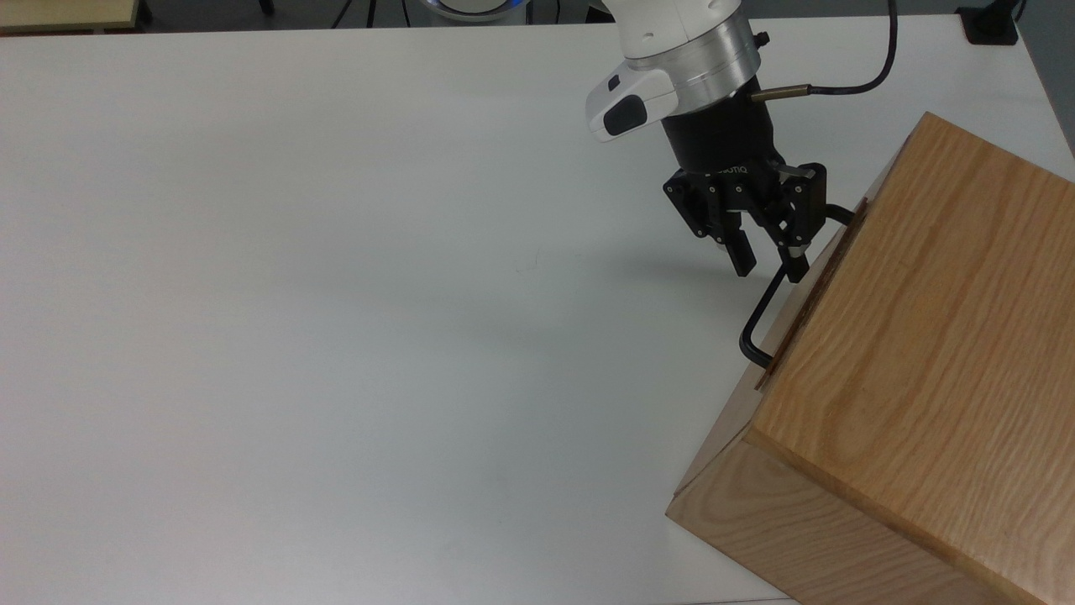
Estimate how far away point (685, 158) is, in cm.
56.8
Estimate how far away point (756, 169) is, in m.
0.563
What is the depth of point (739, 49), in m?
0.511
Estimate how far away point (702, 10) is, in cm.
49.1
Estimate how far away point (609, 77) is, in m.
0.570
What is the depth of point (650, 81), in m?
0.519
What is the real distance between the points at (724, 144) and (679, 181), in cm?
9.6
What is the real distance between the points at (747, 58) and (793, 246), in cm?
15.9
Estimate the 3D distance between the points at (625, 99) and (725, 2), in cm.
9.0
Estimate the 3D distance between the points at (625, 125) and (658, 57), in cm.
5.3
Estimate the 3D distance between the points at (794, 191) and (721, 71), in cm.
10.7
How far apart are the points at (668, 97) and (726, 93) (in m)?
0.044
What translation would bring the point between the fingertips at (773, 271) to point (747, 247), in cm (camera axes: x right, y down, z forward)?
-1.9, -2.2, 1.2
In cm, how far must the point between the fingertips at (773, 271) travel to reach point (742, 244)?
3.5
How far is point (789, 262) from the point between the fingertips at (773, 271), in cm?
3.8
